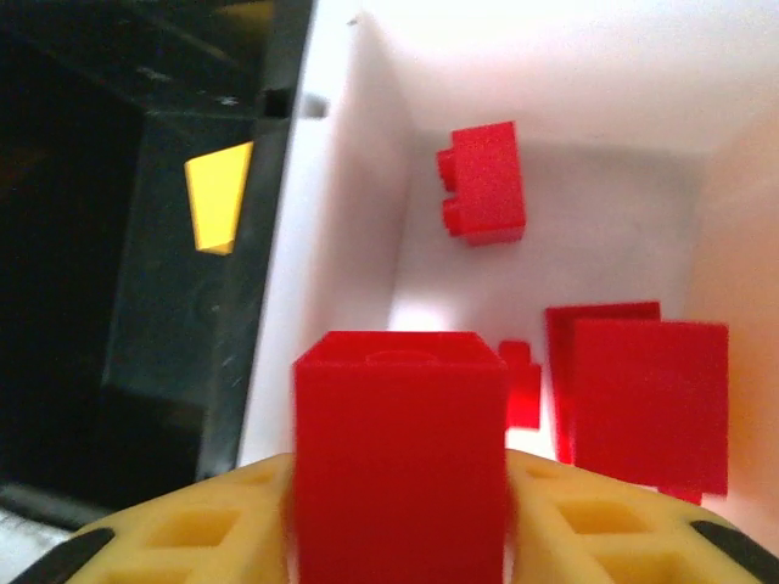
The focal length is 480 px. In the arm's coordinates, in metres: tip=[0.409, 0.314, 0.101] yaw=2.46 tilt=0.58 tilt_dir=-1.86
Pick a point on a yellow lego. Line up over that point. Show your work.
Yellow lego: pixel (219, 195)
Going straight down, the gripper lands at: (399, 472)
Offset right in the picture ~ -0.071 m
Offset up in the picture ~ 0.075 m
Picture right, in the arm's axes = (cos(yaw), sin(yaw)) = (cos(2.46), sin(2.46)) = (-0.777, 0.630)
Picture up, in the arm's axes = (-sin(yaw), cos(yaw)) = (-0.630, -0.777)
Move = offset right * picture right + offset up * picture up = -0.071 * (-0.777, 0.630) + 0.075 * (-0.630, -0.777) = (0.008, -0.103) m
New position = tip + move = (0.409, 0.314) + (0.008, -0.103) = (0.417, 0.211) m
Length of the move = sqrt(0.008**2 + (-0.103)**2) = 0.103 m
Lined up already (within 0.02 m)? 0.103 >= 0.02, so no
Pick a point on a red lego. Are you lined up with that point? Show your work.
Red lego: pixel (399, 450)
Going straight down, the gripper lands at: (399, 472)
Offset right in the picture ~ 0.007 m
Offset up in the picture ~ 0.011 m
Picture right, in the arm's axes = (cos(yaw), sin(yaw)) = (cos(2.46), sin(2.46)) = (-0.777, 0.630)
Picture up, in the arm's axes = (-sin(yaw), cos(yaw)) = (-0.630, -0.777)
Move = offset right * picture right + offset up * picture up = 0.007 * (-0.777, 0.630) + 0.011 * (-0.630, -0.777) = (-0.012, -0.004) m
New position = tip + move = (0.409, 0.314) + (-0.012, -0.004) = (0.397, 0.310) m
Length of the move = sqrt((-0.012)**2 + (-0.004)**2) = 0.013 m
Lined up (within 0.02 m)? 0.013 < 0.02, so yes
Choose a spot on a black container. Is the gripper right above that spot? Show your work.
Black container: pixel (122, 243)
Going straight down, the gripper lands at: (399, 472)
Offset right in the picture ~ -0.136 m
Offset up in the picture ~ 0.068 m
Picture right, in the arm's axes = (cos(yaw), sin(yaw)) = (cos(2.46), sin(2.46)) = (-0.777, 0.630)
Picture up, in the arm's axes = (-sin(yaw), cos(yaw)) = (-0.630, -0.777)
Move = offset right * picture right + offset up * picture up = -0.136 * (-0.777, 0.630) + 0.068 * (-0.630, -0.777) = (0.063, -0.139) m
New position = tip + move = (0.409, 0.314) + (0.063, -0.139) = (0.472, 0.175) m
Length of the move = sqrt(0.063**2 + (-0.139)**2) = 0.153 m
Lined up (within 0.02 m)? 0.153 >= 0.02, so no
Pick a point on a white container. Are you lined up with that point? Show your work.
White container: pixel (353, 219)
Going straight down, the gripper lands at: (399, 472)
Offset right in the picture ~ -0.015 m
Offset up in the picture ~ 0.056 m
Picture right, in the arm's axes = (cos(yaw), sin(yaw)) = (cos(2.46), sin(2.46)) = (-0.777, 0.630)
Picture up, in the arm's axes = (-sin(yaw), cos(yaw)) = (-0.630, -0.777)
Move = offset right * picture right + offset up * picture up = -0.015 * (-0.777, 0.630) + 0.056 * (-0.630, -0.777) = (-0.024, -0.053) m
New position = tip + move = (0.409, 0.314) + (-0.024, -0.053) = (0.385, 0.261) m
Length of the move = sqrt((-0.024)**2 + (-0.053)**2) = 0.058 m
Lined up (within 0.02 m)? 0.058 >= 0.02, so no
